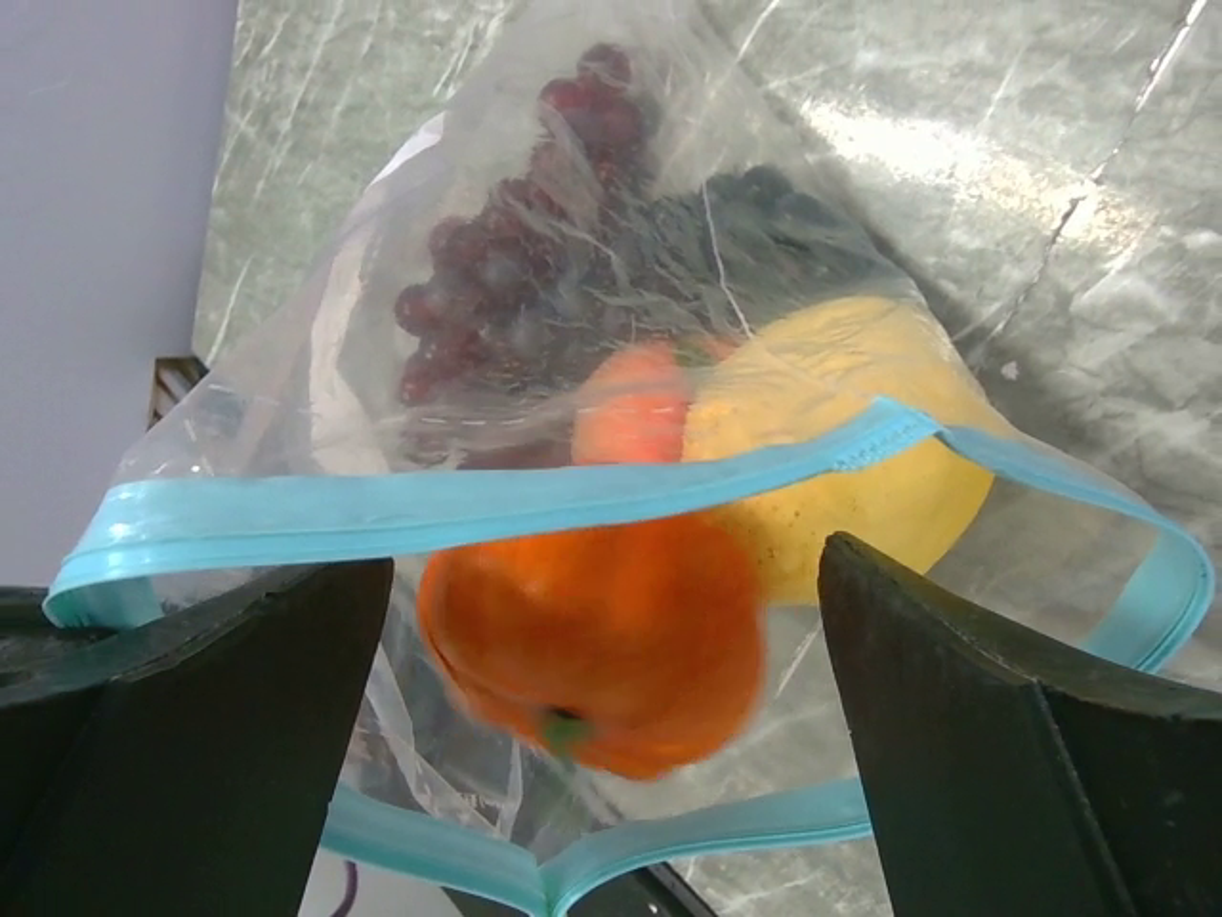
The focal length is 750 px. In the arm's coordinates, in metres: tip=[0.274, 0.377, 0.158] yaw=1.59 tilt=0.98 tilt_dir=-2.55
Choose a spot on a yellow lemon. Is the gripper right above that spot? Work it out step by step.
Yellow lemon: at (783, 524)
Spot straight below the gripper: (874, 474)
Gap right in the picture ~ 0.020 m (measured in the arm's xy plane; from this camera angle, the point appears left of the landing spot)
Gap up in the picture ~ 0.001 m
Picture right, in the arm's axes = (cos(yaw), sin(yaw)) = (cos(1.59), sin(1.59)) = (-0.019, 1.000)
Picture up, in the arm's axes = (-sin(yaw), cos(yaw)) = (-1.000, -0.019)
Move = gap right * picture right + gap up * picture up = 0.020 * (-0.019, 1.000) + 0.001 * (-1.000, -0.019) = (-0.001, 0.020) m
New position = tip + move = (0.274, 0.377) + (-0.001, 0.020) = (0.273, 0.397) m
Distance to move = sqrt((-0.001)**2 + 0.020**2) = 0.02002 m
Lined up (within 0.02 m)? 0.02002 >= 0.02, so no
